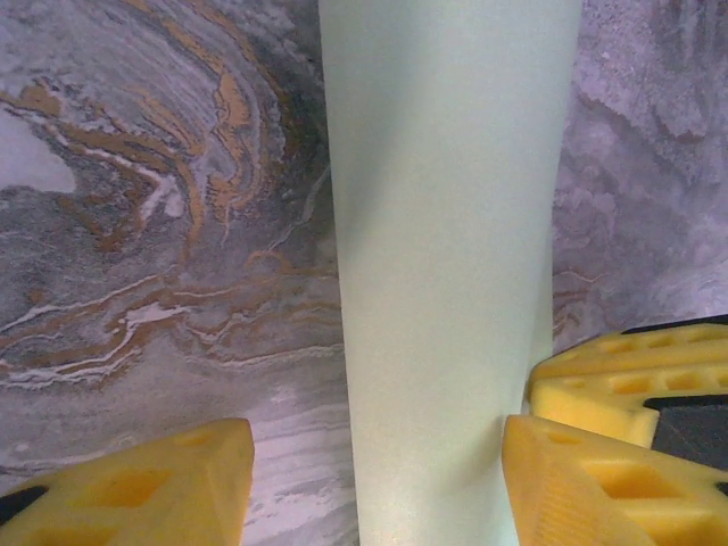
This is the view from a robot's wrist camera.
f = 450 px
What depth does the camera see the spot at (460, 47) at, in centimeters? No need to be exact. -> The spot at (460, 47) sits about 8 centimeters away.
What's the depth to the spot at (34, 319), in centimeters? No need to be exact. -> It's about 8 centimeters away.
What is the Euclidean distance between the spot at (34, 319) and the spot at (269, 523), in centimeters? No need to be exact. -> Around 7 centimeters.
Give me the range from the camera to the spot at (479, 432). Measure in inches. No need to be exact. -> Roughly 4 inches.
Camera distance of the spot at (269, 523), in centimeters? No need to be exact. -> Looks like 11 centimeters.
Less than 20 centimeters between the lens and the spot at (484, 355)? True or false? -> true
